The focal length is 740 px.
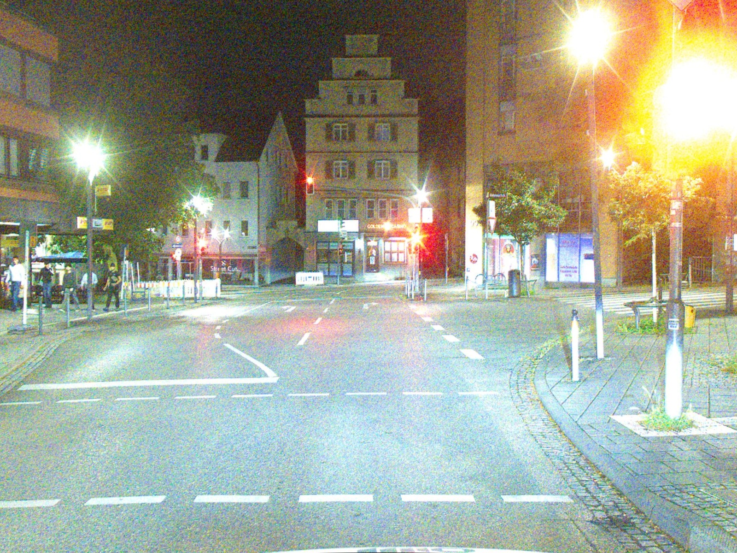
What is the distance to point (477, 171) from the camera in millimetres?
41406

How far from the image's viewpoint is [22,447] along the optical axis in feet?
22.1

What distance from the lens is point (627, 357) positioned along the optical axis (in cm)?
1162

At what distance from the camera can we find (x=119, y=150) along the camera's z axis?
110ft

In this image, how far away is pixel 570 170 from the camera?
36272mm

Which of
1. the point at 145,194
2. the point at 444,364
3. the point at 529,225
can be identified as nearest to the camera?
the point at 444,364

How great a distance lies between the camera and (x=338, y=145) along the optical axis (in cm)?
6232

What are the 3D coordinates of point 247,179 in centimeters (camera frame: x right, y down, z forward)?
(-998, -764, 6136)

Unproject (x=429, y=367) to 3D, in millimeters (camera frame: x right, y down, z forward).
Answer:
(954, 1330, 11492)

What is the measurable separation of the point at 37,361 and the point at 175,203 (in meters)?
20.0

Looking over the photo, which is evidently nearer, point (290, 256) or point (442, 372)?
point (442, 372)

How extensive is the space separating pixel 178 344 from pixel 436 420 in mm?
9663

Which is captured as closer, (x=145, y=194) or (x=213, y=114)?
(x=145, y=194)

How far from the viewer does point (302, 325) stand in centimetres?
2102

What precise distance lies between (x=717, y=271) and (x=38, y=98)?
2991 centimetres

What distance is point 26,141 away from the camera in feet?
94.0

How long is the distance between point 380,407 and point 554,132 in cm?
3251

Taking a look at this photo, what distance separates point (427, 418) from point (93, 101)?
30.6m

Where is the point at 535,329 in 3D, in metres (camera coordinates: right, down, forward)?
(3.81, 1.16, 16.99)

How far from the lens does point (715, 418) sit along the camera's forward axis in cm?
723

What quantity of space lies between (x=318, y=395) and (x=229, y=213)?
54131 mm

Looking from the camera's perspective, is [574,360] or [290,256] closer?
[574,360]

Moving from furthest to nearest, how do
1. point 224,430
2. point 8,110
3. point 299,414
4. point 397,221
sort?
1. point 397,221
2. point 8,110
3. point 299,414
4. point 224,430
